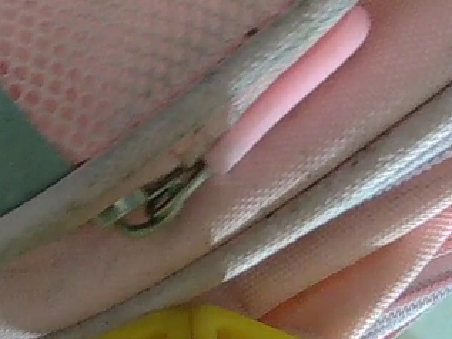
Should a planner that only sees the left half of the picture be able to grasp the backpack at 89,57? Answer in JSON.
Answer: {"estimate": "yes"}
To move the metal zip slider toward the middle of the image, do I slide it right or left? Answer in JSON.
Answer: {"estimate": "right"}
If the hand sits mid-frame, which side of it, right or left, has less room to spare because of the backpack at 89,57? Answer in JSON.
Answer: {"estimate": "left"}
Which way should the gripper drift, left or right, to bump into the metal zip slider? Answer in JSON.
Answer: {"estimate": "left"}
